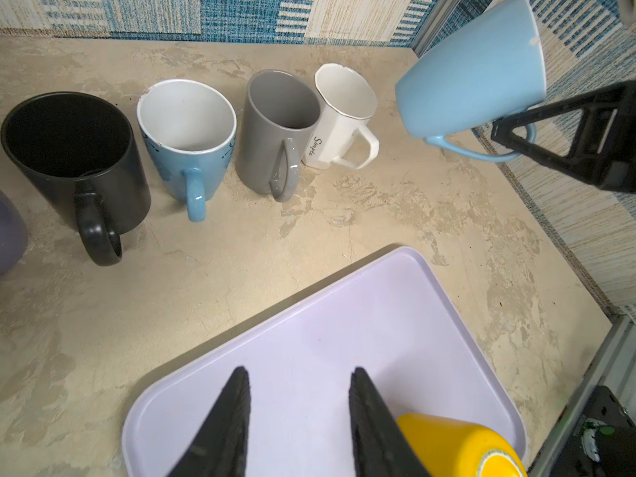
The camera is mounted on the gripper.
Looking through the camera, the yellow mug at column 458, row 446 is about 0.222 m away.
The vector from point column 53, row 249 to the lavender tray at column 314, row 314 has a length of 0.263 m.
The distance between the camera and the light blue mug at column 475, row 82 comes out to 0.216 m.
